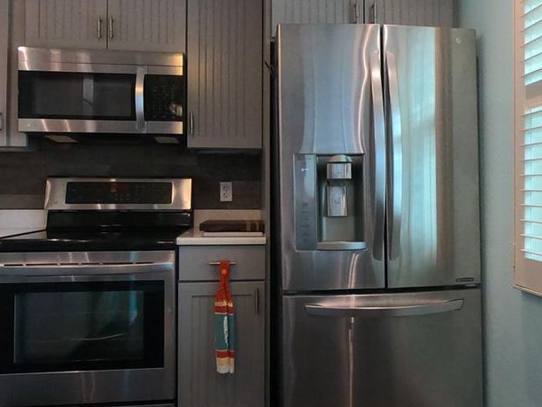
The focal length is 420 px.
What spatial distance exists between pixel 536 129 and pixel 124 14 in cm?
196

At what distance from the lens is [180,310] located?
6.29 ft

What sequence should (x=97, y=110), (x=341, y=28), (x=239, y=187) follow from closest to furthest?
1. (x=341, y=28)
2. (x=97, y=110)
3. (x=239, y=187)

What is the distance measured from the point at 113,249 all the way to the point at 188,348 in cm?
56

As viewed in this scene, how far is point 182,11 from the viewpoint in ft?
7.13

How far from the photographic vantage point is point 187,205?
2.38 m

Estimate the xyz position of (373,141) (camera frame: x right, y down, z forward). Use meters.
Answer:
(0.41, -0.25, 1.65)

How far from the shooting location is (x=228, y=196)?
248 cm

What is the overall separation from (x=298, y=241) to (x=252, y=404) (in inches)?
33.4

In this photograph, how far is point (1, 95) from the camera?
7.10ft

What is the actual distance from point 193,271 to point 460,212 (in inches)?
47.0

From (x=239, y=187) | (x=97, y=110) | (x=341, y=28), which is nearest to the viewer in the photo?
(x=341, y=28)

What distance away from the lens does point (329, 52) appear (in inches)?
65.2

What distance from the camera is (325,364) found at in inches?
66.4

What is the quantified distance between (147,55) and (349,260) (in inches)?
55.4

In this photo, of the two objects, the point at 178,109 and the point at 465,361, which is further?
the point at 178,109

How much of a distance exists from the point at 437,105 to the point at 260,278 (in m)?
1.08

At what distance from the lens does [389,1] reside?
6.31ft

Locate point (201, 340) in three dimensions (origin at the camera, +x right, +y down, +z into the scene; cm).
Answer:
(-31, 62, 193)

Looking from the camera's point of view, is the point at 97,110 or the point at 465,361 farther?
the point at 97,110

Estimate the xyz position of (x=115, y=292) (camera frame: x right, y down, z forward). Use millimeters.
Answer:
(-674, 384, 1868)

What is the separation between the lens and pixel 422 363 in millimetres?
1713

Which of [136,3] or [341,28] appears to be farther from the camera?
[136,3]
